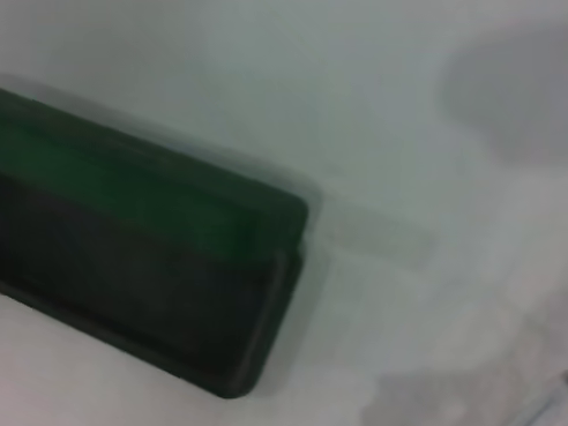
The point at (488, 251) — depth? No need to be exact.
26 cm

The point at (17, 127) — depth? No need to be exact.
22 cm

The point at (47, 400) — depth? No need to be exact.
29 cm

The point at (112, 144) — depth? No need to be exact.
24 cm

